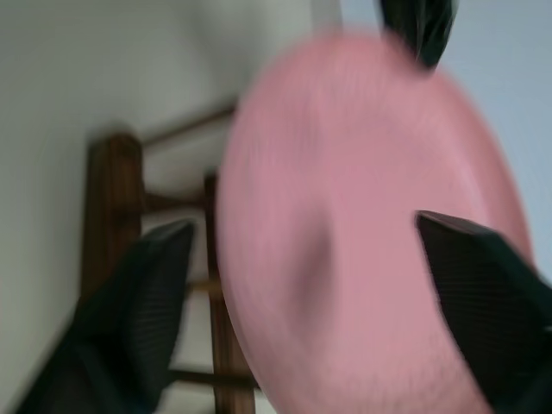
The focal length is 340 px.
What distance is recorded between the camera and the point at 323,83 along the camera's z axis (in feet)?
0.532

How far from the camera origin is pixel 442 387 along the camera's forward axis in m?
0.146

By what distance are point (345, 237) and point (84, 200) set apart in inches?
5.42

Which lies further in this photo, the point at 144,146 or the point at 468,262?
the point at 144,146

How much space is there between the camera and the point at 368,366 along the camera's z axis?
0.142m

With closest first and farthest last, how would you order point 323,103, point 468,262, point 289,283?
point 468,262 → point 289,283 → point 323,103

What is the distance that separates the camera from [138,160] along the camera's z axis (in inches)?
7.63

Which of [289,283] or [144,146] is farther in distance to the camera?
[144,146]

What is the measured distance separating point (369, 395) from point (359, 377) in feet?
0.034

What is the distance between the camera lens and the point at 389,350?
144 millimetres

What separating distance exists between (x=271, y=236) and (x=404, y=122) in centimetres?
10.7

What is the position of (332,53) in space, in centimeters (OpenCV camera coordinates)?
(3.0, -7.5, 16.6)

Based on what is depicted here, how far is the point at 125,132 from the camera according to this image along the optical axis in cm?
19.2

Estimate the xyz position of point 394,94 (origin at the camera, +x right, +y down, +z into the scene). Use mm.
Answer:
(62, -57, 171)

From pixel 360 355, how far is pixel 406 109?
12.3 centimetres

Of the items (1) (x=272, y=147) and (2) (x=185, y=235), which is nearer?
(2) (x=185, y=235)

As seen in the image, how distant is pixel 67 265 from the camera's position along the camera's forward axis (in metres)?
0.168

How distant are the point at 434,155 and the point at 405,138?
24 mm

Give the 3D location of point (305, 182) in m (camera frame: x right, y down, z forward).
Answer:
(0.014, -0.010, 0.140)

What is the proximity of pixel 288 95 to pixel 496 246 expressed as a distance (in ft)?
0.336

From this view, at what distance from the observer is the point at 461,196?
0.649 feet

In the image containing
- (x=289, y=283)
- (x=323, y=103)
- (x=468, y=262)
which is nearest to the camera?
(x=468, y=262)

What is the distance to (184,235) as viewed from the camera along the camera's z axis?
0.092 metres
